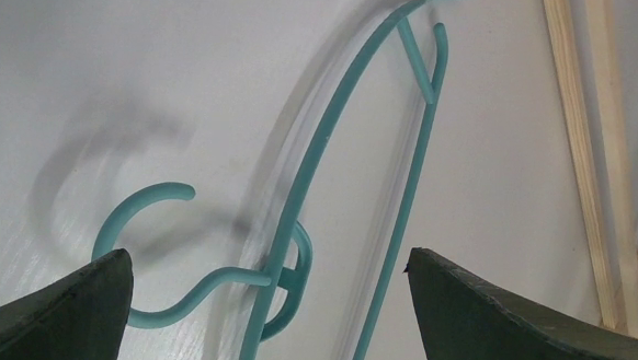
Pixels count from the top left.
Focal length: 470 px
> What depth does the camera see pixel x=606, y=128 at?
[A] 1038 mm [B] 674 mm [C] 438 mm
[C]
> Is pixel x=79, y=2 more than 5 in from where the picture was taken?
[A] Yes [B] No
[A]
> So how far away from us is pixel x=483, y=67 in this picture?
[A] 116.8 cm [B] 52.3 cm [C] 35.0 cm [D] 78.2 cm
[C]
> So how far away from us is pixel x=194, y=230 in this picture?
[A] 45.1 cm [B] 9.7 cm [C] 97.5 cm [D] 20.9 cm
[D]
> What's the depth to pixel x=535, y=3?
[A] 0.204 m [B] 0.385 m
[B]
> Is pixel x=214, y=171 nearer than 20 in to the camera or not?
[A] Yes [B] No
[A]
